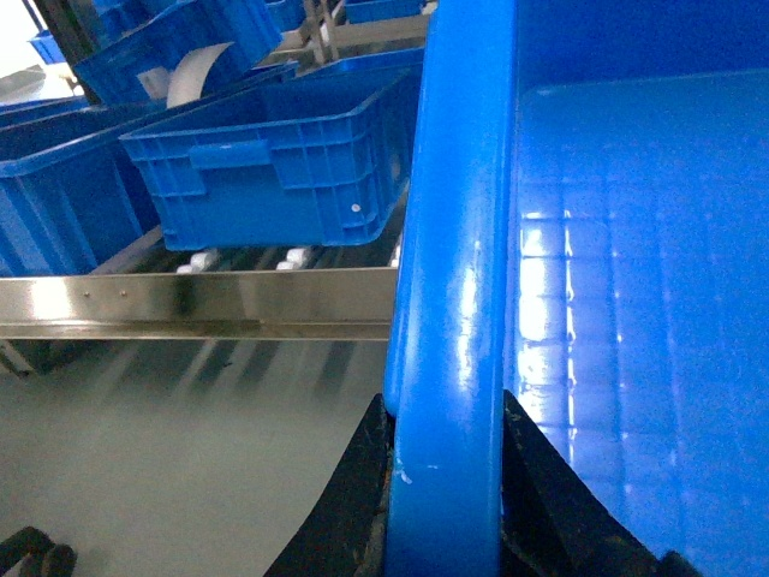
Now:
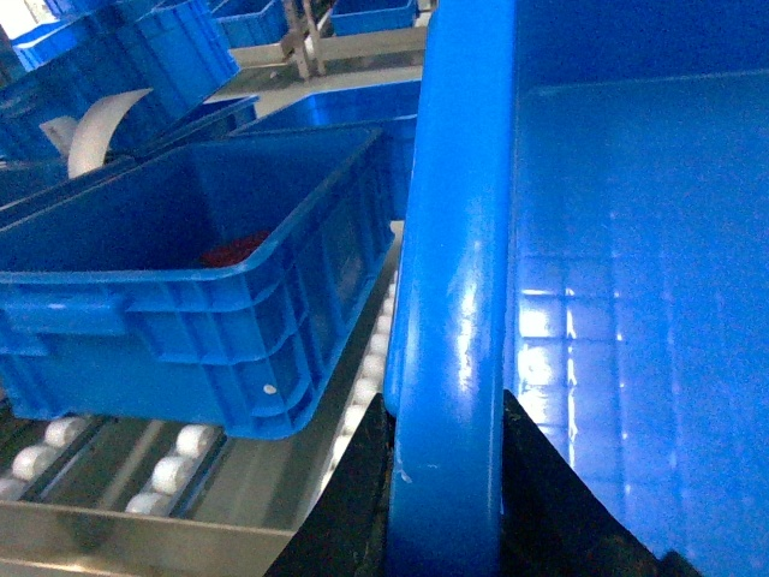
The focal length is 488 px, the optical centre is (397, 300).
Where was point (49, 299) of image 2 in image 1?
[219, 144]
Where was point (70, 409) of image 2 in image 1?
[209, 242]
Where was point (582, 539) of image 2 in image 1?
on the gripper
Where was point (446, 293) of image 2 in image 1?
moved
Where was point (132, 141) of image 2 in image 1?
[215, 86]
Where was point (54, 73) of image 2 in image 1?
[155, 32]
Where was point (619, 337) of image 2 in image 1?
moved
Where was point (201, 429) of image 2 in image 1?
[302, 250]
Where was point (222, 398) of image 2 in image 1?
[323, 216]
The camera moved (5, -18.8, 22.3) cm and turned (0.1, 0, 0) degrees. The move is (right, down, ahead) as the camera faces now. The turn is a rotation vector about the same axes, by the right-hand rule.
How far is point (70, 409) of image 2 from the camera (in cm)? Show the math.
Same point in image 1: (209, 242)
Lens distortion: small
With the camera's turn undone = (209, 242) rotated by (-0.1, 0, 0) degrees = (209, 243)
Disparity in y = 243 - 409 = -166 px
Pixels from centre = 243 - 300 = -57 px
Depth = (focal length × move down - pixels from centre × move ahead) / disparity = (488 × (-18.8) - (-57) × 22.3) / (-166) = (-9174.4 - (-1271.1)) / (-166) = -7903.3 / (-166) = 47.6 cm
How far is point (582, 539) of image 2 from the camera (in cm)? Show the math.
Same point in image 1: it moves with the camera, so can't triangulate
Estimated depth ≈ 6.4 cm
